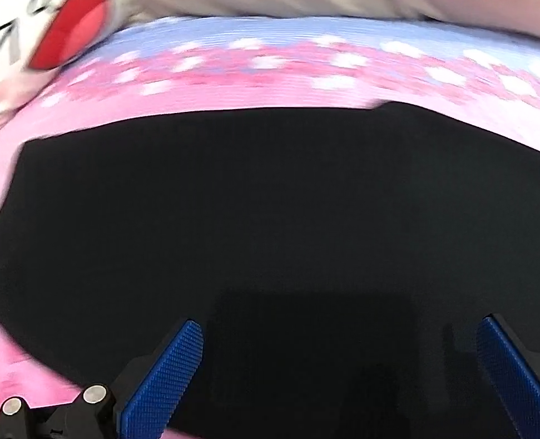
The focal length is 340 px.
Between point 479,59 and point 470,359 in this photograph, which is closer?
point 470,359

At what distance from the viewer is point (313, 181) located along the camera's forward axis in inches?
8.83

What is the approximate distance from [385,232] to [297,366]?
0.305 feet

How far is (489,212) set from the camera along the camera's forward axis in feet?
0.618

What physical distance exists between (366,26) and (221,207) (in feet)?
1.154

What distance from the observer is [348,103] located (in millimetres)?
293

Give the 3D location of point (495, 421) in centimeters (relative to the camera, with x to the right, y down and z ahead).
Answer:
(10.1, 9.7, 11.6)

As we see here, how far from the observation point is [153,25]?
522 mm

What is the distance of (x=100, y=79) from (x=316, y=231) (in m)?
0.409

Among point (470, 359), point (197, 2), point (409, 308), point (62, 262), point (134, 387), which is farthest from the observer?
point (197, 2)

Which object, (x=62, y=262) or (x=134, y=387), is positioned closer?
(x=134, y=387)

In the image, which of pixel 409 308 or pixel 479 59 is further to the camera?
pixel 479 59

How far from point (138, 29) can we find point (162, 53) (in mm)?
165

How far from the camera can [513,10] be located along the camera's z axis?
11.66 inches

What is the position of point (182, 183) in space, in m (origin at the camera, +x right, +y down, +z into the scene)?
(-0.064, -0.026, 0.244)

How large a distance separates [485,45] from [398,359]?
42.9 centimetres

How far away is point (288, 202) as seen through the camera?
0.716 ft

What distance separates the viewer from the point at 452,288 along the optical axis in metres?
0.164

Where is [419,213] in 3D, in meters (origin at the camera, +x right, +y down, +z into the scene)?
(0.091, -0.004, 0.197)

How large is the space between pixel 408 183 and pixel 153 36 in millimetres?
492

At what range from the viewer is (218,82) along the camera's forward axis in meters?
0.349

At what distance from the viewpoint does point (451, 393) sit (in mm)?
131

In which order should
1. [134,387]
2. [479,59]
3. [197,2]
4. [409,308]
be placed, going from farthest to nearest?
[197,2] → [479,59] → [409,308] → [134,387]
